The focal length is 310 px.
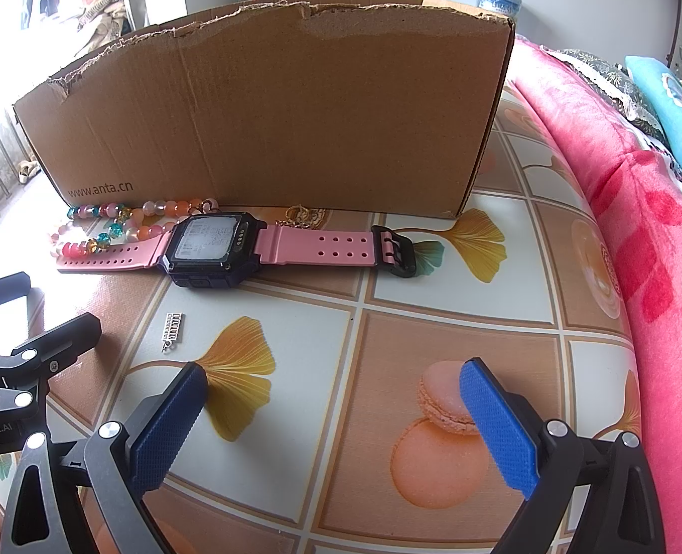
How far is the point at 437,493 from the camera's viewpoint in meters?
0.09

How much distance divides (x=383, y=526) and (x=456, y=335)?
82 mm

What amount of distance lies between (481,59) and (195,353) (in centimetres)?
16.6

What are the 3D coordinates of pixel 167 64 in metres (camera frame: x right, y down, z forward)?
(-0.073, -0.091, 0.092)

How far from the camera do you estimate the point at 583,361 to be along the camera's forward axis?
0.358 ft

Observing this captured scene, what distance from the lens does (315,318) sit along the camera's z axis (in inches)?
5.07

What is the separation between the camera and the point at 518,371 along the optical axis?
0.363ft

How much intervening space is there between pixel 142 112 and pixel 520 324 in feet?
0.69

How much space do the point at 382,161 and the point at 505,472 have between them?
0.434 ft

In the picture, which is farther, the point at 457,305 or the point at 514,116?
the point at 514,116

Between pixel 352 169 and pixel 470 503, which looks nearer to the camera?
pixel 470 503

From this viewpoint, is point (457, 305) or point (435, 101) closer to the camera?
point (435, 101)

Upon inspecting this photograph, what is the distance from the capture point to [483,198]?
17.5 cm

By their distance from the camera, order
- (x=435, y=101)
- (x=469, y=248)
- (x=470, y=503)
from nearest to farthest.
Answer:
(x=470, y=503) → (x=435, y=101) → (x=469, y=248)

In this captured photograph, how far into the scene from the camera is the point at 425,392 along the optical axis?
0.357 feet

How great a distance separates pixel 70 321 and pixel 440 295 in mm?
176

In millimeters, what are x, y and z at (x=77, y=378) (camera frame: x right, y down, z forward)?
(-134, 52, 106)

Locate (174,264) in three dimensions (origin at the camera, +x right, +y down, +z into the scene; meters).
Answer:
(-0.078, -0.006, 0.128)

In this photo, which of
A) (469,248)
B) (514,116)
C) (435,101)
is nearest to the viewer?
(435,101)

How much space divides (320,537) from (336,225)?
143 millimetres

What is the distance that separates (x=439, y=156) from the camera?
0.13 m

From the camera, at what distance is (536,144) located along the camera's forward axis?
223 mm

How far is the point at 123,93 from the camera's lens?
0.10 m
